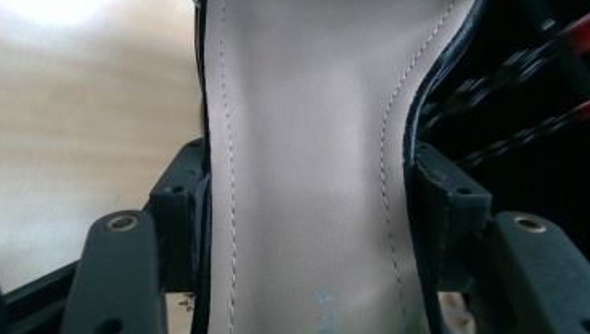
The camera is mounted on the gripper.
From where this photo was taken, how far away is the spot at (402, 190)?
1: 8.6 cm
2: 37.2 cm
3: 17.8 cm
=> 1: 8.6 cm
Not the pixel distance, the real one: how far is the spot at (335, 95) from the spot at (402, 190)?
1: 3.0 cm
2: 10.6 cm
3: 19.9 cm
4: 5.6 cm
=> 1: 3.0 cm
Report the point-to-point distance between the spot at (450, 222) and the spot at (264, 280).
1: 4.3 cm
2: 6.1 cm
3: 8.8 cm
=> 1: 4.3 cm
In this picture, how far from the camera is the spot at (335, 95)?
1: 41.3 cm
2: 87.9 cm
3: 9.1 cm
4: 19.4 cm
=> 3: 9.1 cm
